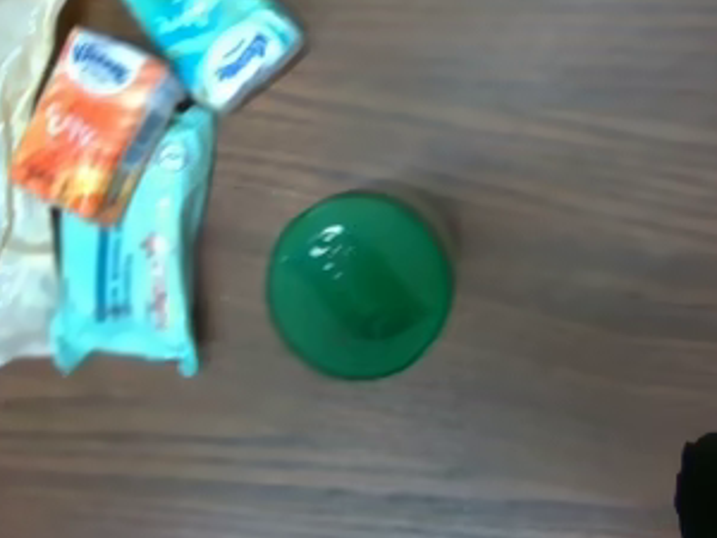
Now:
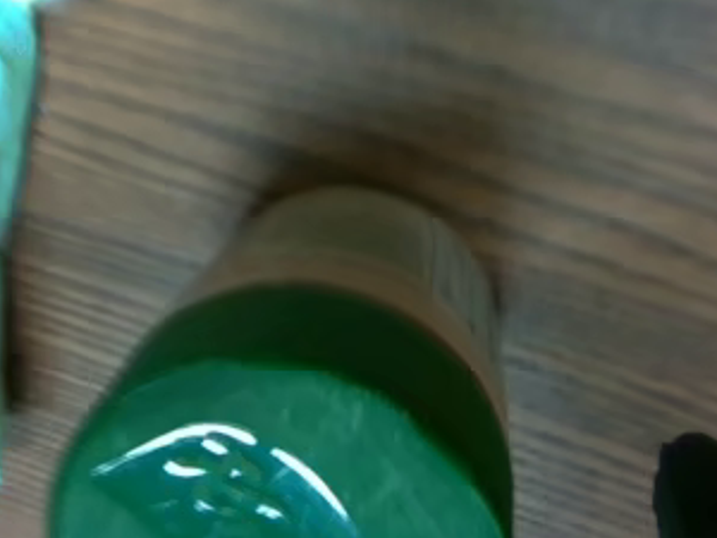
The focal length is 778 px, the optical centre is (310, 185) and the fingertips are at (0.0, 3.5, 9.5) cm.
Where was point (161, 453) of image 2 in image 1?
[309, 246]
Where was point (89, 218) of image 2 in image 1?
[240, 224]
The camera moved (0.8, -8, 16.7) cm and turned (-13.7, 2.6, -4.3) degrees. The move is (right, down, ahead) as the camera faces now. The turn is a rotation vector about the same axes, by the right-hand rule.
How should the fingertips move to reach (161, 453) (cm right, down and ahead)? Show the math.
In image 1: (309, 246)
Lens distortion: small
Without the rotation = (309, 246) rotated by (13.7, -2.6, 4.3) degrees = (276, 57)
Shift in y = 57 - 453 = -396 px
Pixels from centre = 57 - 185 = -128 px
Depth = (focal length * move down - pixels from centre * move ahead) / shift = (778 * (-8) - (-128) * 16.7) / (-396) = (-6224 - (-2137.6)) / (-396) = -4086.4 / (-396) = 10.3 cm
Right of the camera = (x - centre x) * depth / focal length = (161 - 310) * 10.3 / 778 = -2.0 cm
Down from the camera = (y - centre y) * depth / focal length = (453 - 185) * 10.3 / 778 = 3.5 cm
From the fingertips = (right, down, depth) - fingertips = (-2.0, 3.5, 10.3) - (0.0, 3.5, 9.5) = (-2.0, 0.0, 0.8) cm
If I closed now, would that point be between the fingertips? maybe
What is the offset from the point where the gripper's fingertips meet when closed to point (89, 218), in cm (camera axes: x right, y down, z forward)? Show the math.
In image 1: (240, 224)
Lens distortion: small
Without the rotation = (240, 224) rotated by (13.7, -2.6, 4.3) degrees = (207, 29)
Shift in y = 29 - 218 = -189 px
Pixels from centre = 29 - 185 = -156 px
Depth = (focal length * move down - pixels from centre * move ahead) / shift = (778 * (-8) - (-156) * 16.7) / (-189) = (-6224 - (-2605.2)) / (-189) = -3618.8 / (-189) = 19.1 cm
Right of the camera = (x - centre x) * depth / focal length = (89 - 310) * 19.1 / 778 = -5.4 cm
Down from the camera = (y - centre y) * depth / focal length = (218 - 185) * 19.1 / 778 = 0.8 cm
From the fingertips = (right, down, depth) - fingertips = (-5.4, 0.8, 19.1) - (0.0, 3.5, 9.5) = (-5.4, -2.7, 9.6) cm
If I closed now, would that point be between the fingertips? no
